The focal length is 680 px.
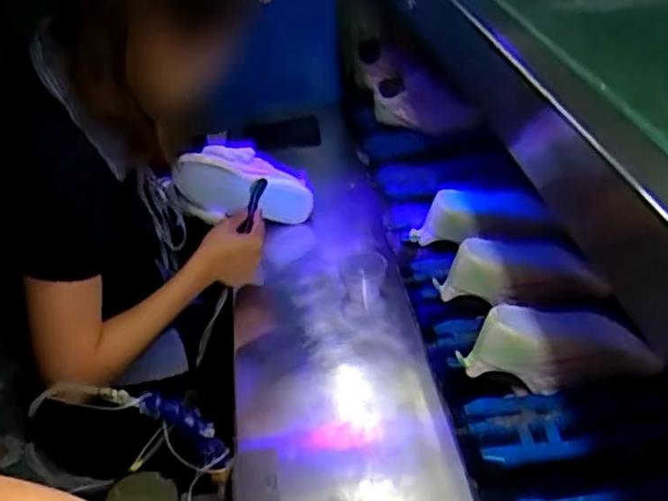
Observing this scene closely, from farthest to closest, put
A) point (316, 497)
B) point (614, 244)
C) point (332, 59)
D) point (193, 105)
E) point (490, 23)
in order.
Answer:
point (332, 59) > point (490, 23) > point (614, 244) > point (193, 105) > point (316, 497)

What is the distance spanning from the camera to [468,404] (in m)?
0.79

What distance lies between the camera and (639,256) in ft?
2.75

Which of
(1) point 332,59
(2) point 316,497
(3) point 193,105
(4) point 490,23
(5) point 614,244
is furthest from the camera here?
(1) point 332,59

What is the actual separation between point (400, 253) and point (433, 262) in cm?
7.6

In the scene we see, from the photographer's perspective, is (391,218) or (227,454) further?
(391,218)

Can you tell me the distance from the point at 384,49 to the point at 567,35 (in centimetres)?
45.4

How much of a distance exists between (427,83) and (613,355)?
597 mm

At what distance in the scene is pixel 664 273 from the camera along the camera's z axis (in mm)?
823

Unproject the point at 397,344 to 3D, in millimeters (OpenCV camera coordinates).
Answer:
(76, 114, 837)

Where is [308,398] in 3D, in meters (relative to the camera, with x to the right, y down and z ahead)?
(-0.030, 0.172, 0.793)

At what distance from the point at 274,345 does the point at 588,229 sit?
1.475 ft

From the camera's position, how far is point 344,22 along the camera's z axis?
3.527 ft

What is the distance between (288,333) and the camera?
0.87 meters

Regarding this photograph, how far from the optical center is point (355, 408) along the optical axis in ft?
2.52

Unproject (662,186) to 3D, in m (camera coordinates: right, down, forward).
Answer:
(0.406, -0.079, 0.876)

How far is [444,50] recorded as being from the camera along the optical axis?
113.3 centimetres

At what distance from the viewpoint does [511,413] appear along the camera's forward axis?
0.76m

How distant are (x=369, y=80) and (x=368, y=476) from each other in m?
0.70

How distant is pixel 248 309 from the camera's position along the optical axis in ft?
3.11

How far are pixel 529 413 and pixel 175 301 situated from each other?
420 mm

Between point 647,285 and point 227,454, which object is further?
point 647,285

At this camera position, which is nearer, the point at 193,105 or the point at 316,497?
the point at 316,497
